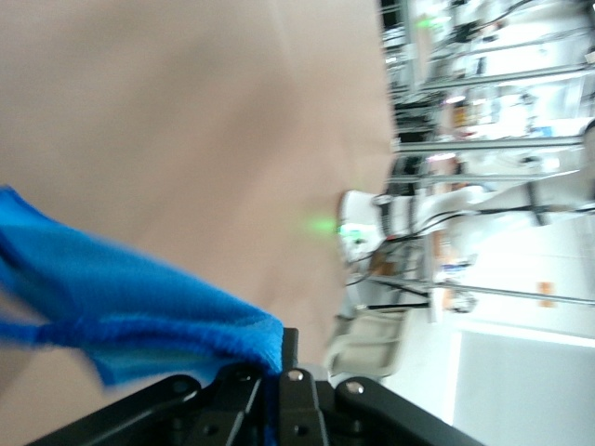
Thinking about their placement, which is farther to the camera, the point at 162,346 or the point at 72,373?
the point at 72,373

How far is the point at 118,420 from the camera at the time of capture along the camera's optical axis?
0.320 ft

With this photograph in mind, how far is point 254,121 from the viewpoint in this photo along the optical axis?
2.124ft

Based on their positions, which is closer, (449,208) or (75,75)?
(75,75)

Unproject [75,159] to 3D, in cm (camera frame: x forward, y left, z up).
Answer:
(37.1, 23.3, 7.0)

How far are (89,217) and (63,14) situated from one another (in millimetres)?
204

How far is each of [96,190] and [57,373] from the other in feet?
0.632

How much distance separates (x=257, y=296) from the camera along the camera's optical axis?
2.223 ft

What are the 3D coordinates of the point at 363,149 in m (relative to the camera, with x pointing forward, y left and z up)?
(1.198, -0.211, 0.259)

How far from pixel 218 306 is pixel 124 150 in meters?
0.296

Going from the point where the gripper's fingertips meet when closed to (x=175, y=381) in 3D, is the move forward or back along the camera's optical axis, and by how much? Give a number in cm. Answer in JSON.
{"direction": "back", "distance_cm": 5.1}

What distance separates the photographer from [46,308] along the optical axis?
0.740 feet

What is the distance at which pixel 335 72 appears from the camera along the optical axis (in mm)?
962

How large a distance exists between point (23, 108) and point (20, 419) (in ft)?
0.953

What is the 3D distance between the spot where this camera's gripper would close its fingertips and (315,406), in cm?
6.6

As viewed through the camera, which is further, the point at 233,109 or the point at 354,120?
the point at 354,120

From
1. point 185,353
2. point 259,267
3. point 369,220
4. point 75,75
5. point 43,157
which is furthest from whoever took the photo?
point 369,220

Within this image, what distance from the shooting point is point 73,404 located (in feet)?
1.246

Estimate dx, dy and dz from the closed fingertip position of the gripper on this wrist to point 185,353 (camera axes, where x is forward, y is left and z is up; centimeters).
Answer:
(2.6, 5.1, -0.5)

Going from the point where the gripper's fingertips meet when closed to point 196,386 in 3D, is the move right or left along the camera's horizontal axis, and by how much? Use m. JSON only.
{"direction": "left", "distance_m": 0.023}

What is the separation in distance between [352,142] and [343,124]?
0.092 metres

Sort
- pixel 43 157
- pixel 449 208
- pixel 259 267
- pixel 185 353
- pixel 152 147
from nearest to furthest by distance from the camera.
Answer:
pixel 185 353
pixel 43 157
pixel 152 147
pixel 259 267
pixel 449 208

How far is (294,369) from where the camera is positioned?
0.406ft

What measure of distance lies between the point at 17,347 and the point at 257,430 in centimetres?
32.5

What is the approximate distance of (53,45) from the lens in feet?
1.139

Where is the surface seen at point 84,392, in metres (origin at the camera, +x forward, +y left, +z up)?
(0.388, 0.235, -0.180)

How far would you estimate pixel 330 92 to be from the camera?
937mm
